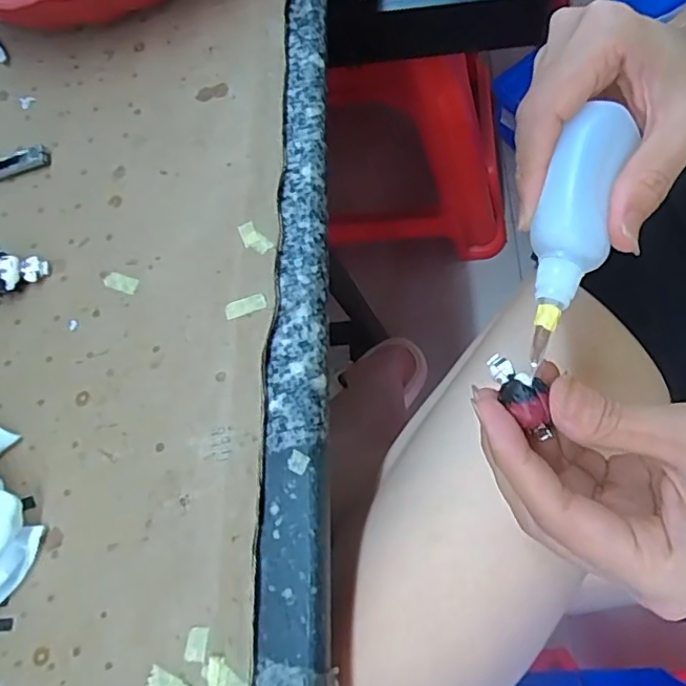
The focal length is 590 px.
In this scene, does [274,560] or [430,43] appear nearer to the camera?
[274,560]

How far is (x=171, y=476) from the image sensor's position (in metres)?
0.277

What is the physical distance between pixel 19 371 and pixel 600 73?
0.288m

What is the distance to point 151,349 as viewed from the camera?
0.972 feet

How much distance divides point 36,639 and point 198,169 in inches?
8.36

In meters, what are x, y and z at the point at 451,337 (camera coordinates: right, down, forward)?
(0.196, -0.015, 1.010)

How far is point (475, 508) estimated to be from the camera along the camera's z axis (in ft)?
0.935

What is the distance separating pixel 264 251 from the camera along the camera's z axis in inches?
11.67

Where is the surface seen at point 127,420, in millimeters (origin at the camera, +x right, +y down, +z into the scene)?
(-89, 31, 290)

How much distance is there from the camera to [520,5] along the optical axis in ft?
1.672

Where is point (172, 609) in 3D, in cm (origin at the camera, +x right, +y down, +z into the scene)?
(-6.1, 10.1, 26.3)

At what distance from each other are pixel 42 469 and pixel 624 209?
0.875 feet

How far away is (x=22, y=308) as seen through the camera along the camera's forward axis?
1.059 feet

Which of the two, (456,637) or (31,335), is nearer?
(456,637)

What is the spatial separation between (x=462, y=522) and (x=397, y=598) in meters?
0.043

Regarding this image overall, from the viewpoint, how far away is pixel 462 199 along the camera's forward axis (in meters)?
0.915

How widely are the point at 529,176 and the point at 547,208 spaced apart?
0.014 metres

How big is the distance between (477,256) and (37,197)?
31.75 inches

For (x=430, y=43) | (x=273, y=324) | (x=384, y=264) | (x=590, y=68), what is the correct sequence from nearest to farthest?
(x=590, y=68) → (x=273, y=324) → (x=430, y=43) → (x=384, y=264)

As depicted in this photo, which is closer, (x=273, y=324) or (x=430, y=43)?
(x=273, y=324)

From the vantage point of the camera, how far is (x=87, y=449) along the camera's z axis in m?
0.291

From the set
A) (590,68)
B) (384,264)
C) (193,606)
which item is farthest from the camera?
(384,264)

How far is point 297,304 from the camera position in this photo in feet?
0.960
